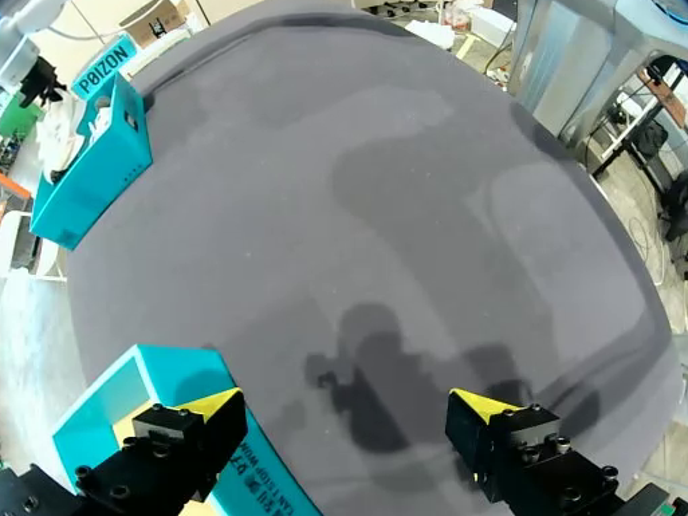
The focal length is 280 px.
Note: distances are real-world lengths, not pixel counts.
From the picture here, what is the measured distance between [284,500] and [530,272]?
0.399m

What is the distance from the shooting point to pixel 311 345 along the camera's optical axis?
31.5cm

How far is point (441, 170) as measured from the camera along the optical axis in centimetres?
36.7

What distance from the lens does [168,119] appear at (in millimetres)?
502

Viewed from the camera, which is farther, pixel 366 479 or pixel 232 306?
pixel 232 306

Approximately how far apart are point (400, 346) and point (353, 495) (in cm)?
19.5

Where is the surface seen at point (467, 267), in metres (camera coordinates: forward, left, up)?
(0.321, -0.149, -0.009)

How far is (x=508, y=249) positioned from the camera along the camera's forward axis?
0.321 metres

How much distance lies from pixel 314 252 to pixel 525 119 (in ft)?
1.423

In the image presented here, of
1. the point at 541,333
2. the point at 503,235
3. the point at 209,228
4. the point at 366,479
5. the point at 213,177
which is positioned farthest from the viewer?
the point at 213,177

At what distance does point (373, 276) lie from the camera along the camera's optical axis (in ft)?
1.087

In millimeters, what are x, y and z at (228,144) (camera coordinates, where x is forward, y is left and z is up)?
(435, 198, 201)

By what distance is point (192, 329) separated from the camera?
338 millimetres

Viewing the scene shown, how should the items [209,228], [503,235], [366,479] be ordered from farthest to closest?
[209,228] → [503,235] → [366,479]

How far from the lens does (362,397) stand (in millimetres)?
289

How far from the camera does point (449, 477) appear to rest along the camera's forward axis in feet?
0.795

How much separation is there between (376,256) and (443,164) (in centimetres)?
17.0

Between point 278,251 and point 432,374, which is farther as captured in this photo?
point 278,251

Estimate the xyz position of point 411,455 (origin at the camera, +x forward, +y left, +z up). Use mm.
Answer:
(259, -77, -222)

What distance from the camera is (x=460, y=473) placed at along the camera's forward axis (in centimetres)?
24.2

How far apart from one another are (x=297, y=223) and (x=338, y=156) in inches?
4.66

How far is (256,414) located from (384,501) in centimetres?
19.1

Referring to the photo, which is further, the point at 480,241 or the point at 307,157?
the point at 307,157
